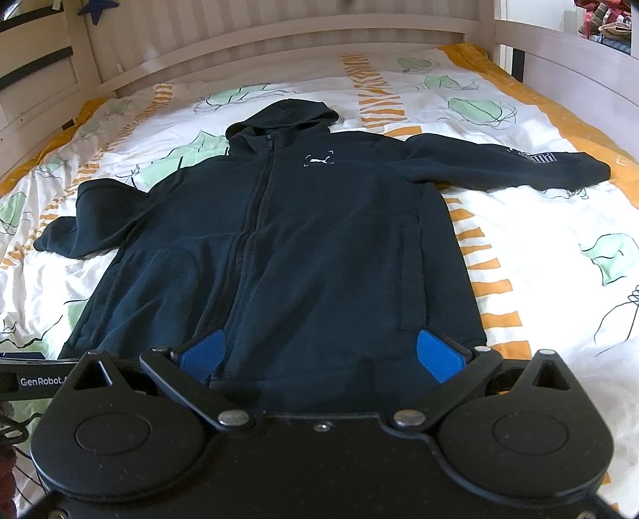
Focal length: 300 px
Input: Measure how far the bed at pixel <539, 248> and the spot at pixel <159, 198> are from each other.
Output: It comes to 54.5 cm.
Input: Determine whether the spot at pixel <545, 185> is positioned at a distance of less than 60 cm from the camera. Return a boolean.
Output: true
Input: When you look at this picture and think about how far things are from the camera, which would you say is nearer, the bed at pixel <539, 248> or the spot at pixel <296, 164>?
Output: The bed at pixel <539, 248> is closer to the camera.
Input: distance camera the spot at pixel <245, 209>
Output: Maybe 36.8 cm.
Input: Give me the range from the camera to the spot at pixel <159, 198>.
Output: Its depth is about 43.9 cm.
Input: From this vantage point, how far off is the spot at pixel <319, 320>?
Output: Approximately 23.7 cm.
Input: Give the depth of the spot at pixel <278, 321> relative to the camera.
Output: Maybe 24.0 cm.
